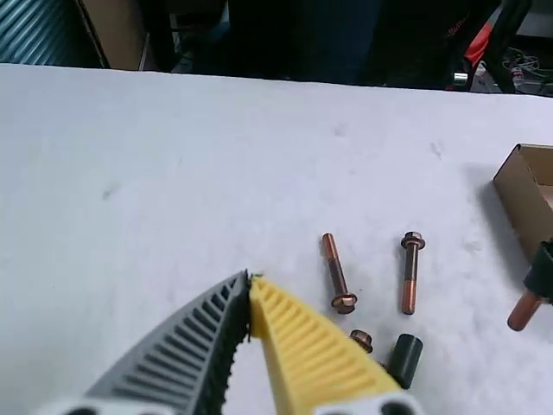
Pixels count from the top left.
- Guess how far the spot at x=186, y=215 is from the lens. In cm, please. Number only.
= 37.8
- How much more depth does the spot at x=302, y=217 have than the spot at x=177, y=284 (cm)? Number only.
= 5.0
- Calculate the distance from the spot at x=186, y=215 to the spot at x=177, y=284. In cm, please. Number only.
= 7.5
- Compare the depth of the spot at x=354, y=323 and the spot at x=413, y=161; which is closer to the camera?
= spot at x=354, y=323
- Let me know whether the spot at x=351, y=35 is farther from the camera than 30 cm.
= yes
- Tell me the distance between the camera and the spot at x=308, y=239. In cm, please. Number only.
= 36.2
